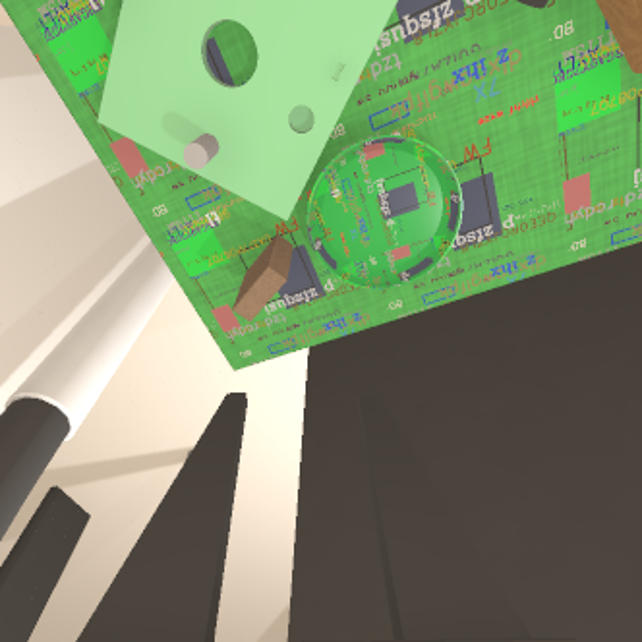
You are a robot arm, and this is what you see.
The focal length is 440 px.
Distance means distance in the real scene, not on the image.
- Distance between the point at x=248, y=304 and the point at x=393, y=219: 159 millimeters
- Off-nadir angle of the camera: 31 deg
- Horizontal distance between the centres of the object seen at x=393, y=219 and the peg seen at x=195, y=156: 165 millimeters
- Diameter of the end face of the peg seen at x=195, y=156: 19 millimeters
